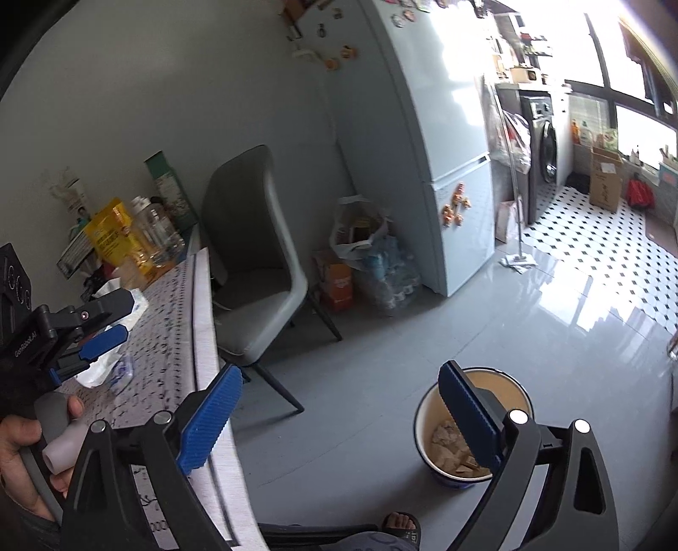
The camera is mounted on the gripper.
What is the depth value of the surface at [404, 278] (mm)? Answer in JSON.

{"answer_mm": 1150}

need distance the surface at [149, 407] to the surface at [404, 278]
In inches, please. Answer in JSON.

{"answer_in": 42.3}

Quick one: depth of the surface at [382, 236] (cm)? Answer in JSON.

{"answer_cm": 109.5}

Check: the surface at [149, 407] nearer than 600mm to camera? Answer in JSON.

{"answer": true}

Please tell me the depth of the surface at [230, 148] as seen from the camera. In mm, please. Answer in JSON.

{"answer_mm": 909}

